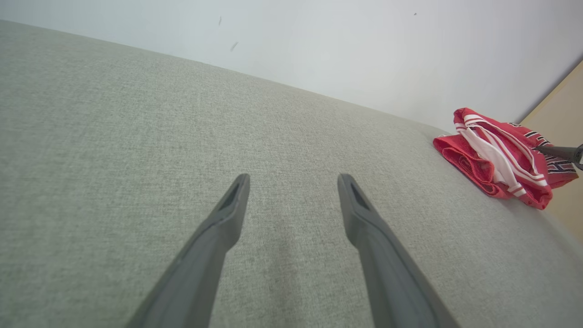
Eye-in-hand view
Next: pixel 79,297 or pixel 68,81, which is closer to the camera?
pixel 79,297

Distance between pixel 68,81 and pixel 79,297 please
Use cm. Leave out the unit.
17.3

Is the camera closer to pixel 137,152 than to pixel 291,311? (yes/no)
No

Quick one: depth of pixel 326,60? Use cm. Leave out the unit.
48.4

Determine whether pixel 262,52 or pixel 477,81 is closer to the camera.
pixel 262,52

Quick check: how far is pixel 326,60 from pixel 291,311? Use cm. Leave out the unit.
49.6

